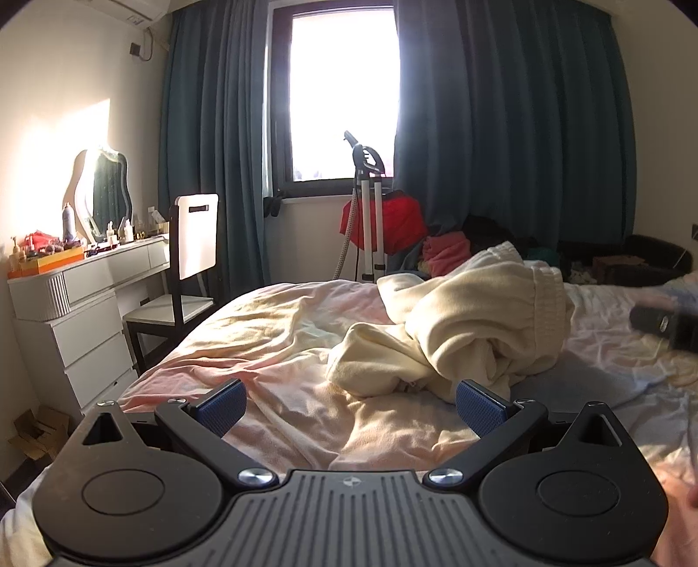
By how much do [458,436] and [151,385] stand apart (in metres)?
0.422

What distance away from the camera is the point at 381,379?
16.27 inches

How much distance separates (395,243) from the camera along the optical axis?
1.519 metres

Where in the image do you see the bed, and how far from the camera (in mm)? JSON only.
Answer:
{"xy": [279, 332], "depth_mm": 574}

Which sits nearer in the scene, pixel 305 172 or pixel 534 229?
pixel 534 229

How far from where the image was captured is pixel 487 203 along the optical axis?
1667 mm

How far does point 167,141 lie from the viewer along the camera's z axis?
5.605 feet

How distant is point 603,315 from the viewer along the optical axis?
1.999 ft

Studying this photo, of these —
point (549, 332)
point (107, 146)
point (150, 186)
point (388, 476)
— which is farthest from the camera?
point (150, 186)

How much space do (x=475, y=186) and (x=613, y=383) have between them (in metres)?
1.513

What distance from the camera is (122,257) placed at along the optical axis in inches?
44.20

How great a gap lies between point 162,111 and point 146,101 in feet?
0.541

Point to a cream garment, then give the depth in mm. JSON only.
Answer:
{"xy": [471, 323], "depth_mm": 379}

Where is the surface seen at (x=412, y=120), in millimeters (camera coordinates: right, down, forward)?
(336, -987, 1553)

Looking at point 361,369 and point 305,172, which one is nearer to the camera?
point 361,369

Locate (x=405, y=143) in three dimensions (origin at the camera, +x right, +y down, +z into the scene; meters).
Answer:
(0.301, -0.855, 1.593)

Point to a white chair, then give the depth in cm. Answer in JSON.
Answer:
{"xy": [192, 262], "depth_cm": 135.6}

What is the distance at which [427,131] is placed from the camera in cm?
156.3

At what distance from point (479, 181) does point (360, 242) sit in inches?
30.75

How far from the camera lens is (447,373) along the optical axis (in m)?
0.391

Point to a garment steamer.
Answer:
[369,210]

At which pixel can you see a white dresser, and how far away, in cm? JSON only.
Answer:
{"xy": [83, 305], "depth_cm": 90.4}
